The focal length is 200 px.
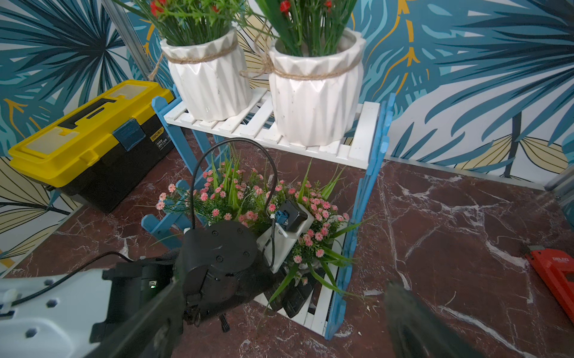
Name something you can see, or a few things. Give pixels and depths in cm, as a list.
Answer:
- desk (450, 235): 42.2 cm
- red plant (214, 83): 22.5 cm
- pink plant (323, 214): 28.0 cm
- toolbox (90, 136): 46.0 cm
- rack (372, 186): 21.4 cm

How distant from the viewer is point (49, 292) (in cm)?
15.7

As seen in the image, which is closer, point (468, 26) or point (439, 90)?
point (468, 26)

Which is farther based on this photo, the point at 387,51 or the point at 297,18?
the point at 387,51

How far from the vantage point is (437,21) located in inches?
15.02

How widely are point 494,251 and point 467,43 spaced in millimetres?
382

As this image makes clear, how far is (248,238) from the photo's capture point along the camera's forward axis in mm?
217

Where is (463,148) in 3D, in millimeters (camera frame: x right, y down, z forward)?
(464, -68, 514)

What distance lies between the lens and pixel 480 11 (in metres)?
0.355

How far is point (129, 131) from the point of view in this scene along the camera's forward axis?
0.523 metres

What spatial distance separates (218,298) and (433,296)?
1.234 ft

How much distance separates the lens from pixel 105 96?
570 mm

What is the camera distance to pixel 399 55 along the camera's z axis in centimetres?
43.8

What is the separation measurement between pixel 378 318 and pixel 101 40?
3.107 ft

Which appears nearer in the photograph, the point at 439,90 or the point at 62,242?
the point at 439,90

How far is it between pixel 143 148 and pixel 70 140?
0.150 m

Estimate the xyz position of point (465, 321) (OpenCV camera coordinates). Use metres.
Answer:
(0.302, 0.223, 0.331)

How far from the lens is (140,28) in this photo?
0.625 m
